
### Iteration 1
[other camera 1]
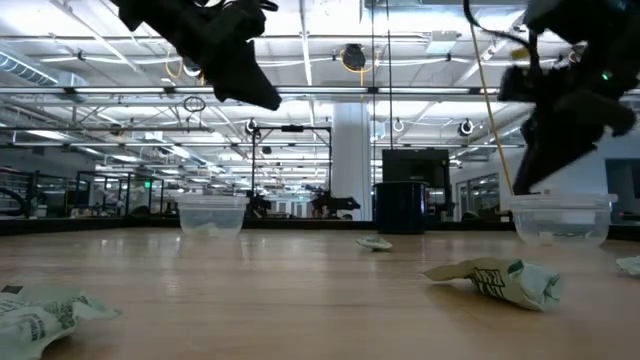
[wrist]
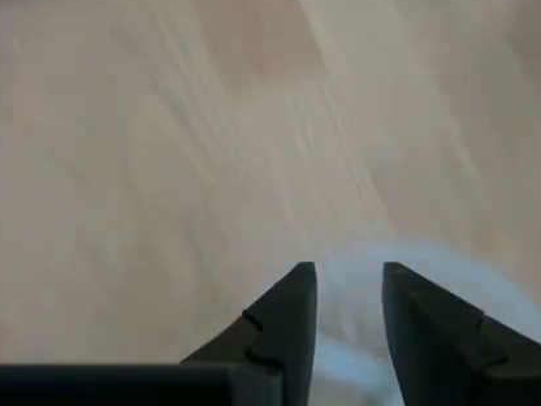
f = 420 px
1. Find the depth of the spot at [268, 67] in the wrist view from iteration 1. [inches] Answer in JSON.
{"answer_in": 7.9}

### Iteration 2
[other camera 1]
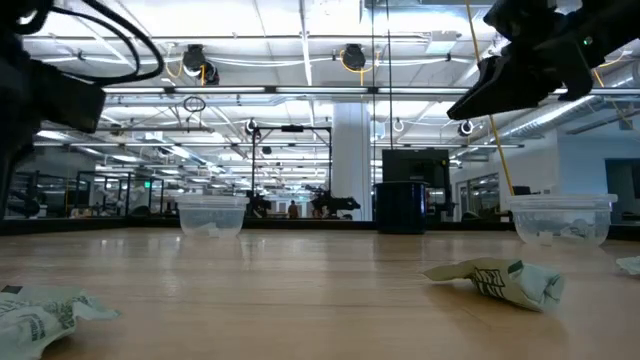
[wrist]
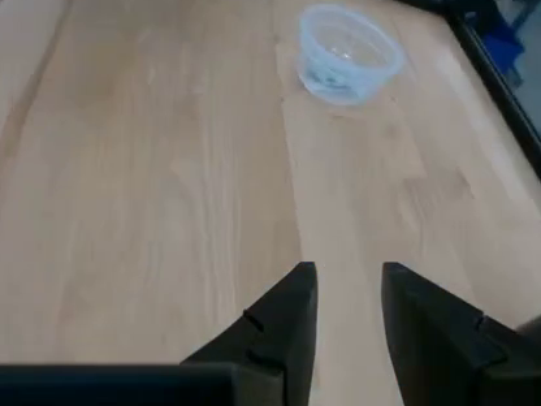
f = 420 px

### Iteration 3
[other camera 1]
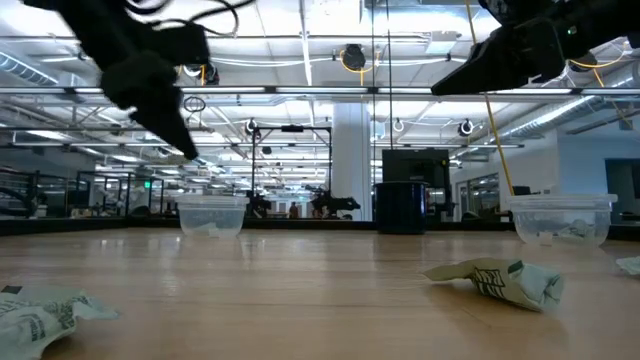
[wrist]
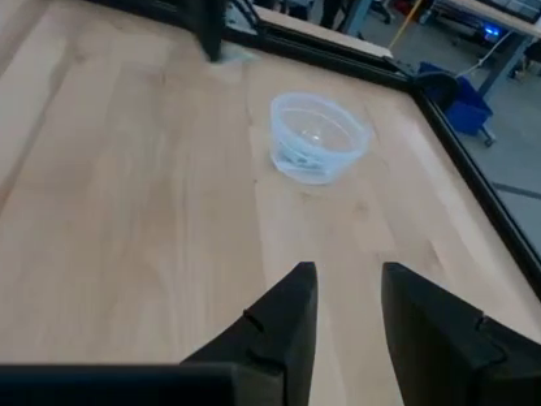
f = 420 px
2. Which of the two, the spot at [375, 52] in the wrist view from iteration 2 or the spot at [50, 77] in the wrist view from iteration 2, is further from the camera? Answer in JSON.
{"answer": "spot at [375, 52] in the wrist view from iteration 2"}
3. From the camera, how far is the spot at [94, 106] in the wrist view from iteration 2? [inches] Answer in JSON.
{"answer_in": 12.7}
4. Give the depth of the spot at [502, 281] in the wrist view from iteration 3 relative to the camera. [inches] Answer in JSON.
{"answer_in": 16.6}
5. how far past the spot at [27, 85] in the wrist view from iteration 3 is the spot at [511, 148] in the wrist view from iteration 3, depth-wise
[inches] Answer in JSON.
{"answer_in": 97.2}
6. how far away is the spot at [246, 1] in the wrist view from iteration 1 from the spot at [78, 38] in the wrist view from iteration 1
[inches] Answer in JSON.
{"answer_in": 3.2}
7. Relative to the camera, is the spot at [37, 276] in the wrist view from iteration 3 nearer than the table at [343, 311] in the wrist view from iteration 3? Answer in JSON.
{"answer": true}
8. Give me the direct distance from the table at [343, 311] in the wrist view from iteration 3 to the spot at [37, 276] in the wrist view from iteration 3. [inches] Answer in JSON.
{"answer_in": 8.6}
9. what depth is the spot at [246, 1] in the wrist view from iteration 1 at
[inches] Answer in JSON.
{"answer_in": 8.3}
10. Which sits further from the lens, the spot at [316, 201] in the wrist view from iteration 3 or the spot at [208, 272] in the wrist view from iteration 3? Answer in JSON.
{"answer": "spot at [316, 201] in the wrist view from iteration 3"}
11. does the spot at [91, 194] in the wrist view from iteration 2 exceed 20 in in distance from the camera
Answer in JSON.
{"answer": false}
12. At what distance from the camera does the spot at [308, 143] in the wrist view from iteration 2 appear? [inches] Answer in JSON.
{"answer_in": 14.5}
